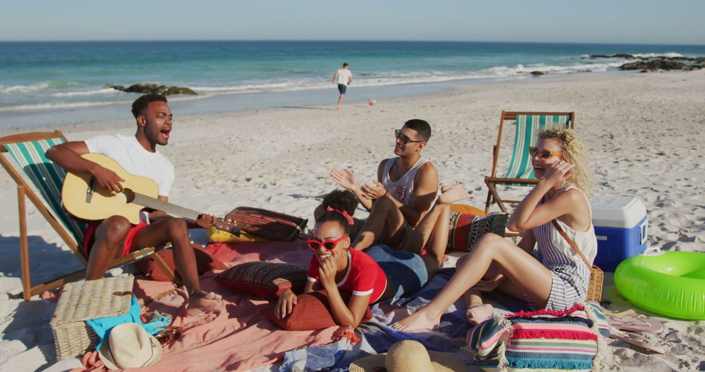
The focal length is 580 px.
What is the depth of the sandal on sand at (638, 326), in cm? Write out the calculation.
Endpoints: (607, 320), (663, 327)
Actual span: about 31.7 cm
Apparent span = sqrt((663 - 607)^2 + (327 - 320)^2) = 56 px
Distance = focal length * actual span / apparent span = 580 * 31.7 / 56 = 328.3 cm
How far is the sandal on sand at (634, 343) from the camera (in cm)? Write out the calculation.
Endpoints: (611, 333), (664, 353)
Actual span: about 29.6 cm
Apparent span = sqrt((664 - 611)^2 + (353 - 333)^2) = 57 px
Distance = focal length * actual span / apparent span = 580 * 29.6 / 57 = 301.2 cm
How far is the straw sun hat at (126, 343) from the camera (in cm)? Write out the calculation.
Endpoints: (97, 352), (162, 352)
Actual span: about 32.4 cm
Apparent span = 162 - 97 = 65 px
Distance = focal length * actual span / apparent span = 580 * 32.4 / 65 = 289.1 cm
